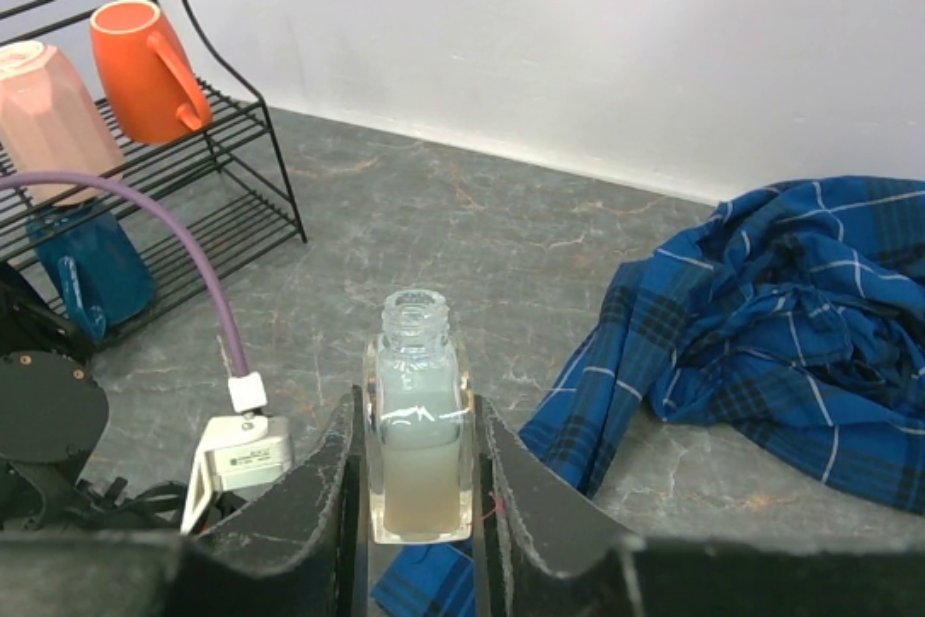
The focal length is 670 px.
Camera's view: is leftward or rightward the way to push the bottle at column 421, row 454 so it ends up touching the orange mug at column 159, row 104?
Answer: leftward
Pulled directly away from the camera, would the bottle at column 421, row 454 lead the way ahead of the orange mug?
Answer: no
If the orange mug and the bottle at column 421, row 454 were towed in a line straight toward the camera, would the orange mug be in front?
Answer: no
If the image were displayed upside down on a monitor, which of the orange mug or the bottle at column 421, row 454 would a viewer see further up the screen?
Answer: the bottle
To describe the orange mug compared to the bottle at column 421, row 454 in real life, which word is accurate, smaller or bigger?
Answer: bigger
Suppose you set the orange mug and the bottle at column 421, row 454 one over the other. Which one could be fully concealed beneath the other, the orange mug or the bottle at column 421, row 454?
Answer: the bottle
